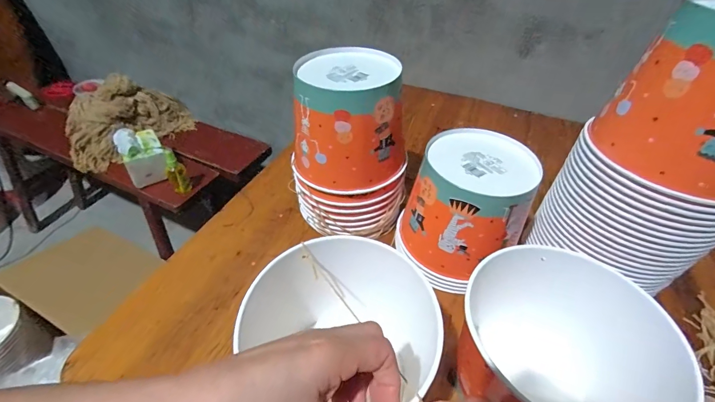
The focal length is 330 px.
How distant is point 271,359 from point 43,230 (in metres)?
1.681

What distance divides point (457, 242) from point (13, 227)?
1.702 metres

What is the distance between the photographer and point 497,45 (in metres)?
0.786

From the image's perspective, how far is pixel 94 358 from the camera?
364 millimetres

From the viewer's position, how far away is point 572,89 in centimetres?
72.8

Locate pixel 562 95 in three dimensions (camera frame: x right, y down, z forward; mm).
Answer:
(462, -238, 745)

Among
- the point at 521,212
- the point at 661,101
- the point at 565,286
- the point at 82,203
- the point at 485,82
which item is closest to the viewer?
the point at 661,101

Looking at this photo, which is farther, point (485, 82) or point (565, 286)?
point (485, 82)

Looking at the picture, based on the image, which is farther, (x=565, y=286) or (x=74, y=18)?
(x=74, y=18)

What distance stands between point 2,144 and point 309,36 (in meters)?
1.168

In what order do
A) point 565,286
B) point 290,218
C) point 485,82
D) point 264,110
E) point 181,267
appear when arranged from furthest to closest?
point 264,110 → point 485,82 → point 290,218 → point 181,267 → point 565,286

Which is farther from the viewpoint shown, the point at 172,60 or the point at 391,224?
the point at 172,60

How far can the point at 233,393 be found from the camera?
17.2 cm

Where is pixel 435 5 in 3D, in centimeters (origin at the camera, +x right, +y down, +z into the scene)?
(18.7, -47.0, 79.4)

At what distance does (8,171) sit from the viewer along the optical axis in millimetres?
1215

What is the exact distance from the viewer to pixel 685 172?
29.0 cm

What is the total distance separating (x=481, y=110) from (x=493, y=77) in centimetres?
9.0

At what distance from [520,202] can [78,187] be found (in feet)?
5.738

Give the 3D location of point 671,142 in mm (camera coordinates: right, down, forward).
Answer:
(275, -51, 289)

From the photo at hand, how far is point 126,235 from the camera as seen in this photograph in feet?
5.219

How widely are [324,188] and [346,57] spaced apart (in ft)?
0.575

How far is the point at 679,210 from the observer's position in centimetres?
32.6

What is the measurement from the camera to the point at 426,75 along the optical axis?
2.884ft
